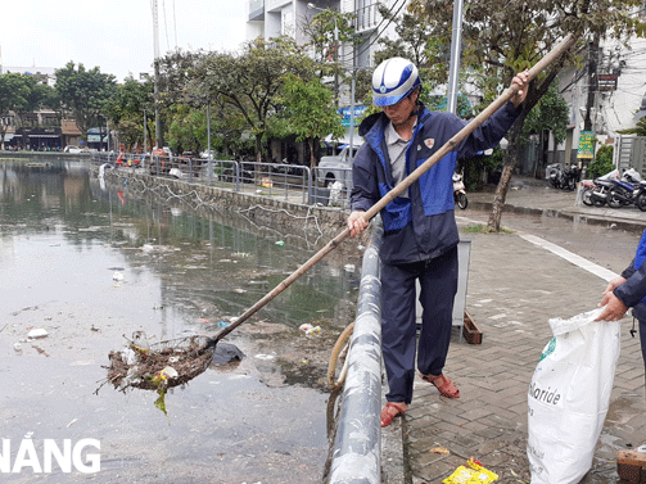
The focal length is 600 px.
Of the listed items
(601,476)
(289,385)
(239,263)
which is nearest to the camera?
(601,476)

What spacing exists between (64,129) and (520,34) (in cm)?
7182

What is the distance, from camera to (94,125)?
216 feet

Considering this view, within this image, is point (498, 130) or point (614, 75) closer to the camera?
point (498, 130)

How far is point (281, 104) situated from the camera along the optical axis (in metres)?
21.2

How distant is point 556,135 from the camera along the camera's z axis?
76.2 ft

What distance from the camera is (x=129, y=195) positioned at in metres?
22.5

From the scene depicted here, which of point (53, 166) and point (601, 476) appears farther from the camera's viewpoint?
point (53, 166)

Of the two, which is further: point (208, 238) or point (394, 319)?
point (208, 238)

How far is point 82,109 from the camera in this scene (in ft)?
209

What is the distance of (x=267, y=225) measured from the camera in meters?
14.3

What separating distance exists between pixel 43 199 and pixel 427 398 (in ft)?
61.7

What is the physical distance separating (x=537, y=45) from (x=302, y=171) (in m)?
6.48

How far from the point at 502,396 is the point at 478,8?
7348mm

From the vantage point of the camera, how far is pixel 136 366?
441 centimetres

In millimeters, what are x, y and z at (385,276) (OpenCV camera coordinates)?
(312, 172, 2955)

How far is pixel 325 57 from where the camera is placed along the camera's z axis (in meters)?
22.9

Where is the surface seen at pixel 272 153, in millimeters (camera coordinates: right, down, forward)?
(-2695, -4778, 32351)

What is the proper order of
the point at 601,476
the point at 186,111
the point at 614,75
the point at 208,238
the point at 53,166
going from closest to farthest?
the point at 601,476 < the point at 208,238 < the point at 614,75 < the point at 186,111 < the point at 53,166

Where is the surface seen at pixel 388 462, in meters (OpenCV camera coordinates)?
(0.28, 0.94, 2.53)

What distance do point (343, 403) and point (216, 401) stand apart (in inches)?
122

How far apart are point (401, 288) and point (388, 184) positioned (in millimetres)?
509

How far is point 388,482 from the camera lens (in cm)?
242
